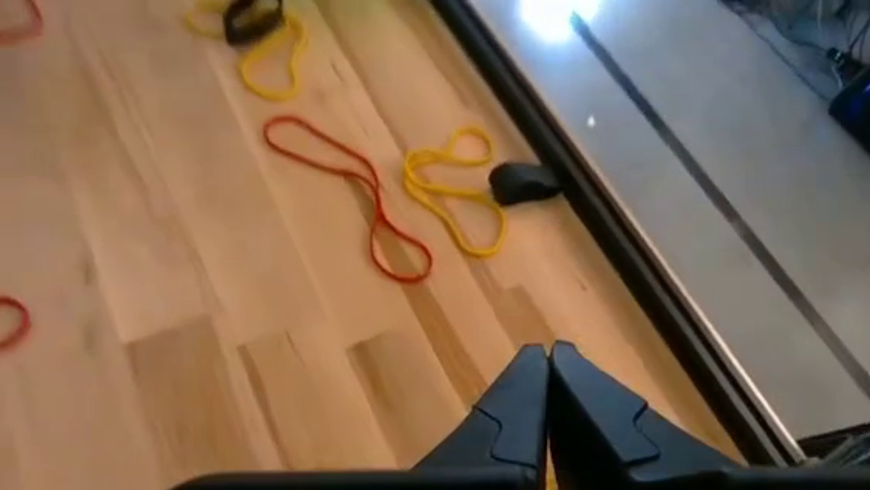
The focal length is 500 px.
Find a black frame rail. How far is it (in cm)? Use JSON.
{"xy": [767, 447], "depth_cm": 30.0}
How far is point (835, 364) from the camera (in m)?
1.595
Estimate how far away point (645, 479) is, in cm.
5.4
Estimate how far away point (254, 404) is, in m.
0.239
